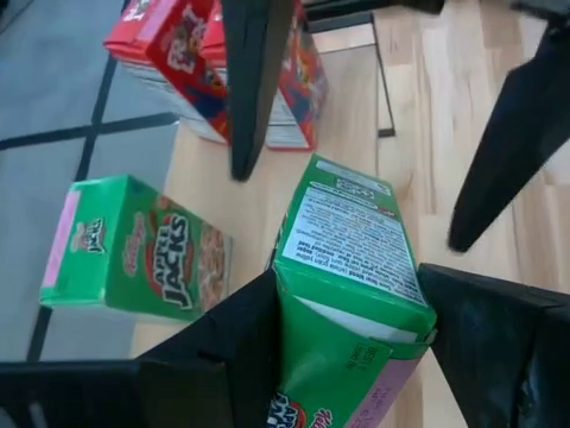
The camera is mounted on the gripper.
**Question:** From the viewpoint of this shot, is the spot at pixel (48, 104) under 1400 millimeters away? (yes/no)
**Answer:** no

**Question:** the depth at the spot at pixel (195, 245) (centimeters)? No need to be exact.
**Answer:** It's 28 centimeters away.

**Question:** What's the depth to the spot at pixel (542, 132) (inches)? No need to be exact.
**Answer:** The camera is 4 inches from the spot at pixel (542, 132).

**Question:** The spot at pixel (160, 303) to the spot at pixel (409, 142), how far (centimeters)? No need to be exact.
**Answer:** Looks like 35 centimeters.

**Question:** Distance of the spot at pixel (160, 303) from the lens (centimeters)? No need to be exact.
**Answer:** Close to 24 centimeters.

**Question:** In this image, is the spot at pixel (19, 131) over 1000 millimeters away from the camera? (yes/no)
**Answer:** yes

